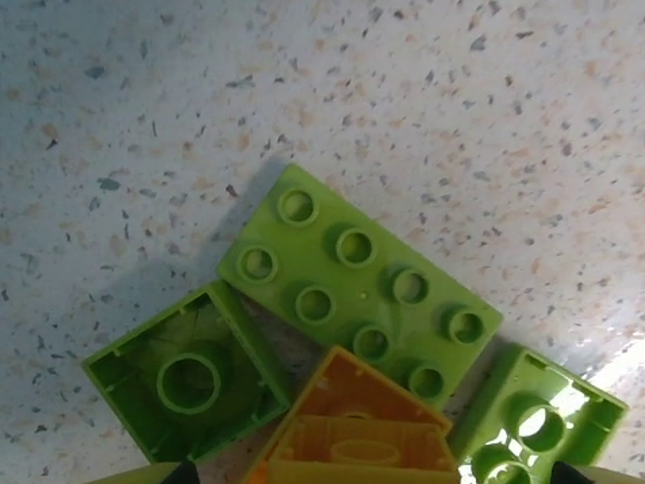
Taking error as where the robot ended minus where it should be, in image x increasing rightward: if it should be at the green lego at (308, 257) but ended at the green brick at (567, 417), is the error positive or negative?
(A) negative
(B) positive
(B) positive
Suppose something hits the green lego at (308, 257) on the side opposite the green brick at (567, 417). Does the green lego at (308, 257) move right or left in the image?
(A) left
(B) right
(B) right
